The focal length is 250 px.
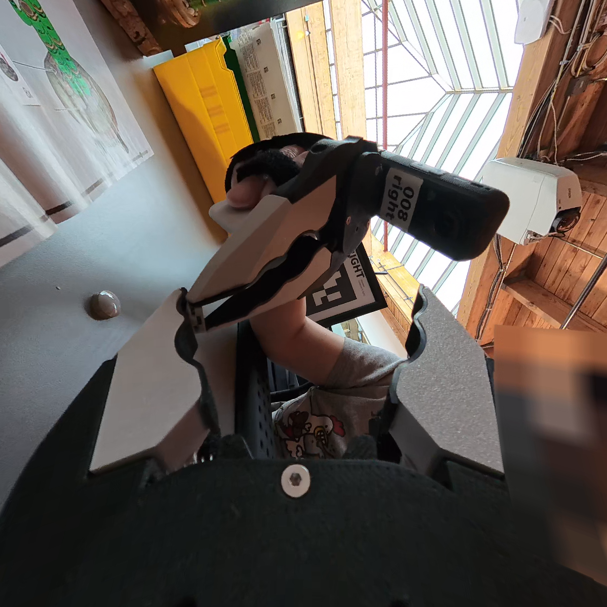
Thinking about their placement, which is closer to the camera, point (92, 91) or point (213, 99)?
point (92, 91)

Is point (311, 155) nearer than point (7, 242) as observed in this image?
No

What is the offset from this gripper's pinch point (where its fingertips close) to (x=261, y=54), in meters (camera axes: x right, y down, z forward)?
(-0.103, -0.600, 0.475)

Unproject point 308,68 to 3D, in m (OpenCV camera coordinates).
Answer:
(0.095, -4.575, 4.950)

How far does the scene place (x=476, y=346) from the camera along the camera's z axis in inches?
3.42

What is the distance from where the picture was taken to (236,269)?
0.376 feet

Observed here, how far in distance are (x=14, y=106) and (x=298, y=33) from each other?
6718 mm

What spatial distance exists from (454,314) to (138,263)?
5507 millimetres

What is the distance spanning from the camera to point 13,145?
0.375ft

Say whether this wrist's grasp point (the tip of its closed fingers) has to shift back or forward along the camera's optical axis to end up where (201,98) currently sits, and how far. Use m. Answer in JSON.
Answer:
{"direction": "forward", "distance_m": 0.223}

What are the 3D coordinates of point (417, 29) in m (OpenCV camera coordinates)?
(2.111, -5.095, 4.731)

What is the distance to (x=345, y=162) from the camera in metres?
0.147

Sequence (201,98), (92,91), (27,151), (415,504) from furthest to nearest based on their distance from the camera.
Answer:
(201,98) → (92,91) → (27,151) → (415,504)

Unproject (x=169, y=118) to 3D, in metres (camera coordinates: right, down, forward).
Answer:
(-0.193, -0.266, 0.366)

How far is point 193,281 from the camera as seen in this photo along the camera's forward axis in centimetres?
28.5

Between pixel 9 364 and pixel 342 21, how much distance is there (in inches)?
273.99

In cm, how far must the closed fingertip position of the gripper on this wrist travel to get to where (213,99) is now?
39.0

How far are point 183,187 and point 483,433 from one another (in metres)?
0.395

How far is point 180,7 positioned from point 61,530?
1.459 feet

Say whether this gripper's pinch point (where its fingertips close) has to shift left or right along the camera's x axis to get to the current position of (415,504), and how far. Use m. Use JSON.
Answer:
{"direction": "right", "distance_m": 0.021}

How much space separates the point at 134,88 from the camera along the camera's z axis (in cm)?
27.5

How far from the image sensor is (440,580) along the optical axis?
0.127 feet

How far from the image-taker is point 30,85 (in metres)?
0.136

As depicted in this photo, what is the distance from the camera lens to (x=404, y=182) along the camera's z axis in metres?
0.175

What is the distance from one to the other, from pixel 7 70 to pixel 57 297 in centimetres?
10.8

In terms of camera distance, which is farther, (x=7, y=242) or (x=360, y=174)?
(x=360, y=174)

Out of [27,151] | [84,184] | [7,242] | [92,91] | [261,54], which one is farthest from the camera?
[261,54]
